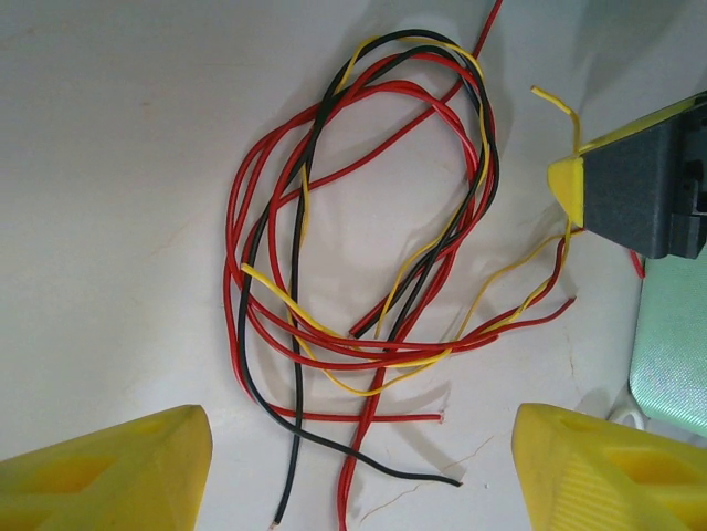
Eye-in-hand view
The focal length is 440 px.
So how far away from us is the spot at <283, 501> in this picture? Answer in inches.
Looks like 8 in.
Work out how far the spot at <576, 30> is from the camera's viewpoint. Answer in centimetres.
Estimated at 27 cm.
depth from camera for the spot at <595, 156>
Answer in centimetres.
Roughly 19 cm from the viewpoint.
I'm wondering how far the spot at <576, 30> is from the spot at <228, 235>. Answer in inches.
roughly 10 in
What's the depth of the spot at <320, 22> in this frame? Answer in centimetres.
I'd say 20 cm.
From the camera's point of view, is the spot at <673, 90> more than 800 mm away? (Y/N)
N.
